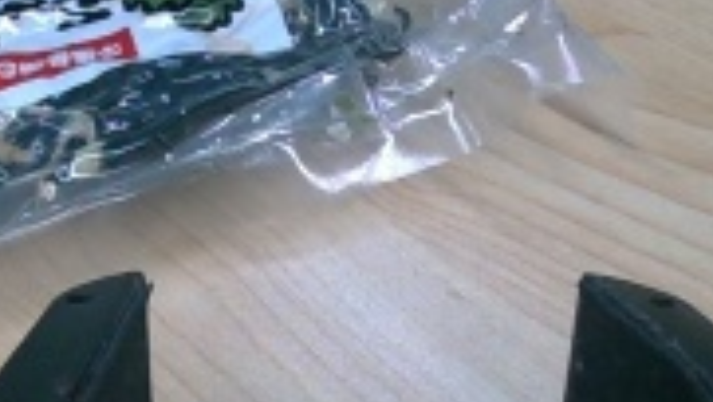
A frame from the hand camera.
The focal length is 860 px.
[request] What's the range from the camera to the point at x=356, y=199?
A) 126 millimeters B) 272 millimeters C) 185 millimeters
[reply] C) 185 millimeters
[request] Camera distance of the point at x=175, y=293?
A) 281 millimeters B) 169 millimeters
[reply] B) 169 millimeters
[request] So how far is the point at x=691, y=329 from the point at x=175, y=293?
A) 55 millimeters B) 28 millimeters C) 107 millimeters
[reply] C) 107 millimeters
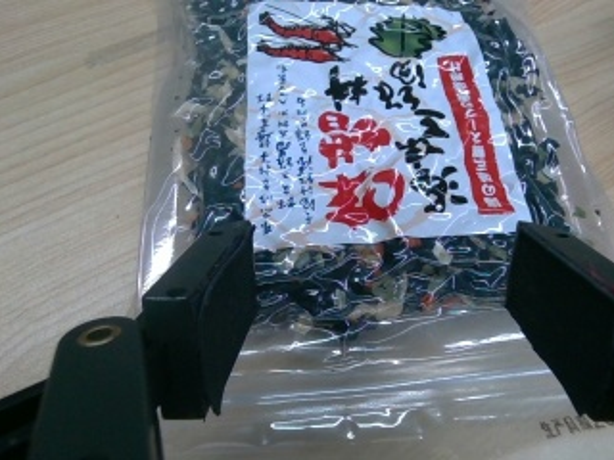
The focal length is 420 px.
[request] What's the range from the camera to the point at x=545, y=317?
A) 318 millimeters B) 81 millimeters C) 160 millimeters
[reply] B) 81 millimeters
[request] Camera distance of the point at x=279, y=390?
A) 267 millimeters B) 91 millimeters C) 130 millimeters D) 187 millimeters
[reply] C) 130 millimeters
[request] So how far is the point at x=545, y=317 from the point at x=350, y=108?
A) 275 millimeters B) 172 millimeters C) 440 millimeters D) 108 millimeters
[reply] D) 108 millimeters
